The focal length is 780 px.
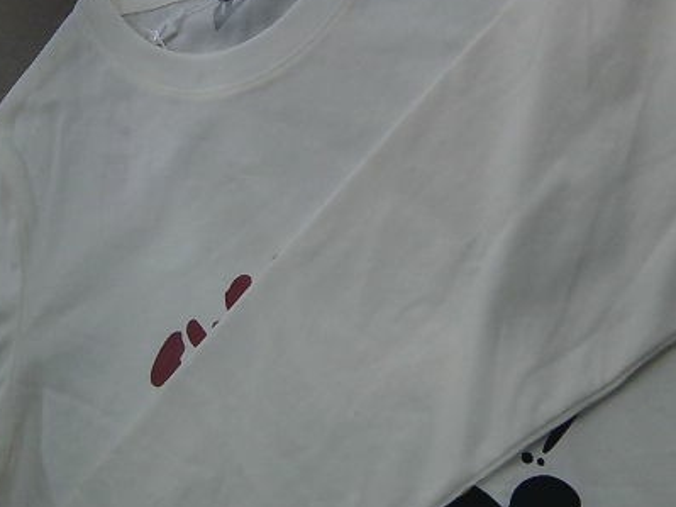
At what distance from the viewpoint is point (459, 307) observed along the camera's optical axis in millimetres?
351

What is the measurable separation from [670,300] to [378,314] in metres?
0.13

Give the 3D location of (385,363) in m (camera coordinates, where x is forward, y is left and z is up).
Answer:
(0.368, -0.022, -0.051)

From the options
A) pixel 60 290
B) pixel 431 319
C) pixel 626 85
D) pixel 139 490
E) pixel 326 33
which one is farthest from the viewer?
pixel 60 290

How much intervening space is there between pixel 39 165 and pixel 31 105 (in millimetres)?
39

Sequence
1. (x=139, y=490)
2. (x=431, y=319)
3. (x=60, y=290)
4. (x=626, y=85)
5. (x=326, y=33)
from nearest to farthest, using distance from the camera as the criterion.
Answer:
(x=626, y=85) → (x=431, y=319) → (x=326, y=33) → (x=139, y=490) → (x=60, y=290)

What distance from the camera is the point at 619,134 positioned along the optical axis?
321mm

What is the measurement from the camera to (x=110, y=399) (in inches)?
17.53

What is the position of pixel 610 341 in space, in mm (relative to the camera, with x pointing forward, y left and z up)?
(319, -111, -36)

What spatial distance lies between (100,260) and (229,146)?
0.11 metres

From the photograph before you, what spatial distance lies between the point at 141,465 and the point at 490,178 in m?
0.24

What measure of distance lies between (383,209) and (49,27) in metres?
0.26

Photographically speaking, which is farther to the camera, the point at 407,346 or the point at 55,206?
the point at 55,206

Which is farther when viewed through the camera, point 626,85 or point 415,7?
point 415,7

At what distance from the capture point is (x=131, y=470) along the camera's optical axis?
436 millimetres

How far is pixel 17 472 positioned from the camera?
473 millimetres

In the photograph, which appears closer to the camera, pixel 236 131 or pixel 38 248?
pixel 236 131

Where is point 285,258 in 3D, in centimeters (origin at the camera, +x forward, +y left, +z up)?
(39.7, 2.6, -0.2)

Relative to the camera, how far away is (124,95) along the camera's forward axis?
1.477 feet

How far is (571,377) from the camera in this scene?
1.070ft

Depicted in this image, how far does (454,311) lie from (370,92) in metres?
0.11

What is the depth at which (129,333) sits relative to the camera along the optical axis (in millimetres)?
441

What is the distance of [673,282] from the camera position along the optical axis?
308mm
